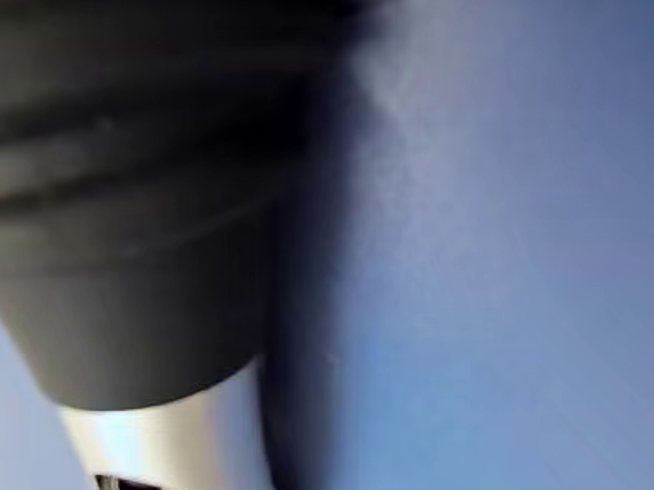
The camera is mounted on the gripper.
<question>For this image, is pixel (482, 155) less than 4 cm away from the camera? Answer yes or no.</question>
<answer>No.</answer>
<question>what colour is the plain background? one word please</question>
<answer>blue</answer>
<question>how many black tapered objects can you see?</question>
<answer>just one</answer>
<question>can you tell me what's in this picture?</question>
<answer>it's a blurry close-up of a dark, tapered object with a shiny silvery-white part at its lower end, against a plain blue background.</answer>
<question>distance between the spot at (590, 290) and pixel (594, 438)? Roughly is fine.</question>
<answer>Approximately 2 cm.</answer>
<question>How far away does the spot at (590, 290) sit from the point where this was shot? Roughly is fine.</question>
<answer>Approximately 7 cm.</answer>
